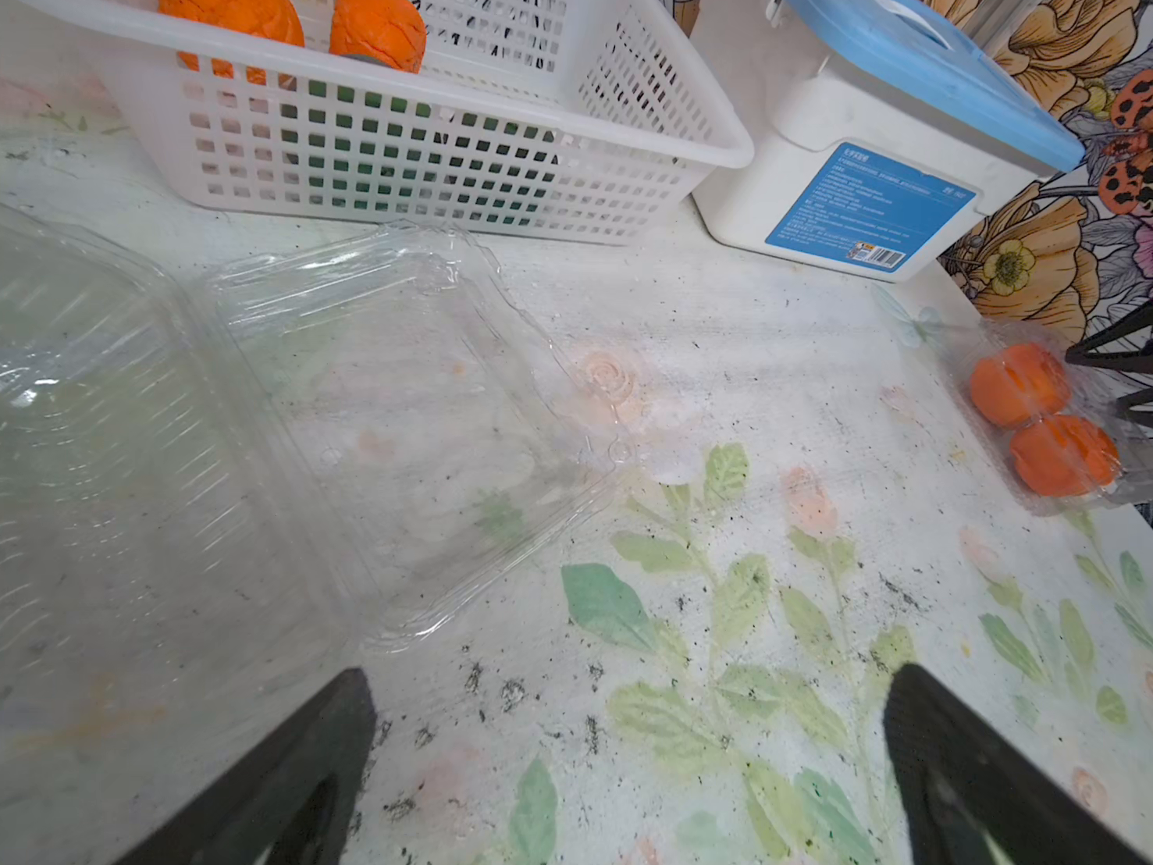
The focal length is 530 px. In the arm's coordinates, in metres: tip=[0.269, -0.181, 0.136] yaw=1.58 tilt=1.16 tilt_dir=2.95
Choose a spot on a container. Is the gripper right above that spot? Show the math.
Container: pixel (900, 136)
Where the gripper would land: (486, 766)
Offset right in the image ≈ 0.223 m
Offset up in the image ≈ 0.373 m
Image right, in the arm's axes = (cos(yaw), sin(yaw)) = (cos(1.58), sin(1.58)) = (-0.009, 1.000)
Image up, in the arm's axes = (-sin(yaw), cos(yaw)) = (-1.000, -0.009)
Move = offset right * image right + offset up * image up = 0.223 * (-0.009, 1.000) + 0.373 * (-1.000, -0.009) = (-0.375, 0.220) m
Target = tip + move = (0.269, -0.181) + (-0.375, 0.220) = (-0.106, 0.039) m
Length of the move = sqrt((-0.375)^2 + 0.220^2) = 0.435 m
Lined up (within 0.02 m)? 0.435 >= 0.02, so no
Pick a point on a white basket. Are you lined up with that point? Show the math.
White basket: pixel (349, 152)
Where the gripper would land: (486, 766)
Offset right in the image ≈ -0.115 m
Offset up in the image ≈ 0.229 m
Image right, in the arm's axes = (cos(yaw), sin(yaw)) = (cos(1.58), sin(1.58)) = (-0.009, 1.000)
Image up, in the arm's axes = (-sin(yaw), cos(yaw)) = (-1.000, -0.009)
Move = offset right * image right + offset up * image up = -0.115 * (-0.009, 1.000) + 0.229 * (-1.000, -0.009) = (-0.228, -0.117) m
Target = tip + move = (0.269, -0.181) + (-0.228, -0.117) = (0.041, -0.298) m
Length of the move = sqrt((-0.228)^2 + (-0.117)^2) = 0.256 m
Lined up (within 0.02 m)? 0.256 >= 0.02, so no
